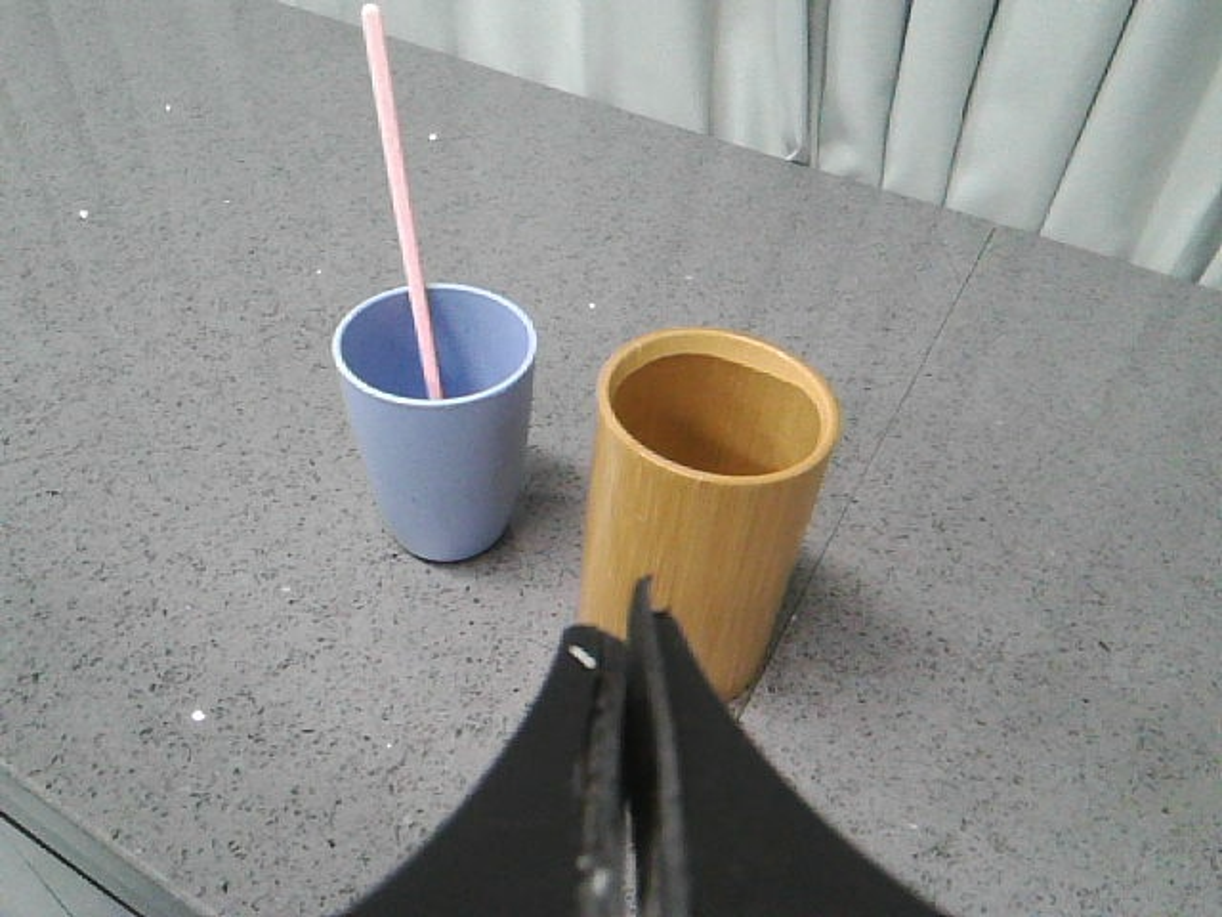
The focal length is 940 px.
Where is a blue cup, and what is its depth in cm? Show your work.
Location: (443, 459)
Edges: (350, 423), (527, 423)
Apparent size = 527 - 350 = 177 px
True size: about 6.9 cm
Distance from the camera = focal length * true size / apparent size = 940 * 6.9 / 177 = 36.6 cm
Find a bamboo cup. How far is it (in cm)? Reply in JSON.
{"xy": [718, 428], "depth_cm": 36.7}
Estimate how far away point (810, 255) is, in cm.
64.8
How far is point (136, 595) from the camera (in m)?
0.397
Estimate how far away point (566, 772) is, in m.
0.080
